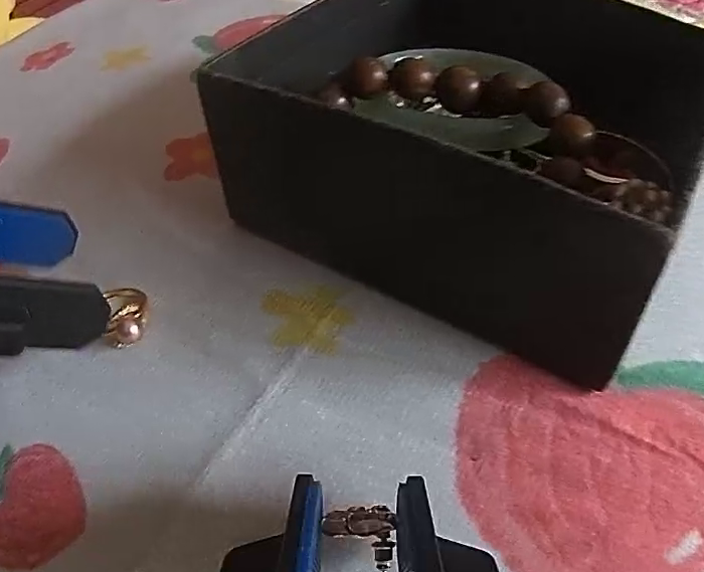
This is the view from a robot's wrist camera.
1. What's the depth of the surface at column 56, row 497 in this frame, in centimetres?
The camera is 14 cm from the surface at column 56, row 497.
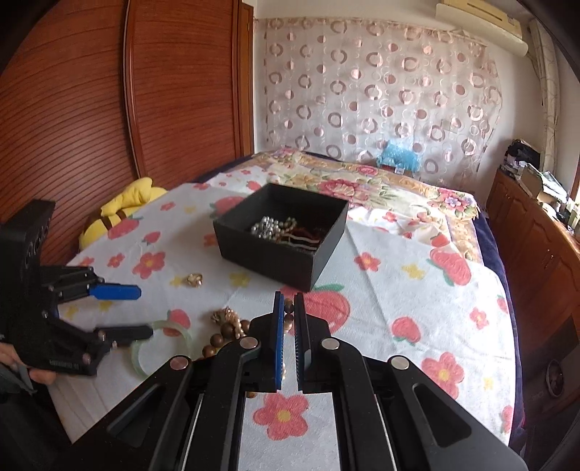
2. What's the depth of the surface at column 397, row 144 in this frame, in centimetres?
The camera is 170 cm from the surface at column 397, row 144.
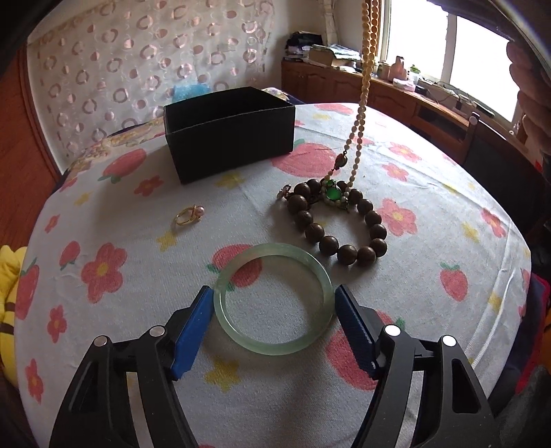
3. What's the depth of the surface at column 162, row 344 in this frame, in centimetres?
The camera is 7 cm from the surface at column 162, row 344.
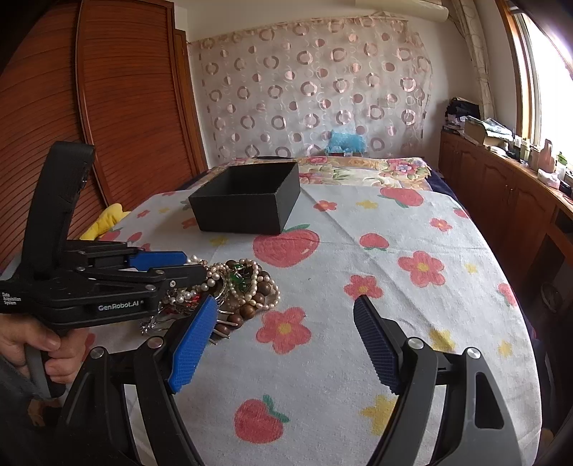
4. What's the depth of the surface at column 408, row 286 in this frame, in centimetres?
The camera is 18 cm from the surface at column 408, row 286.
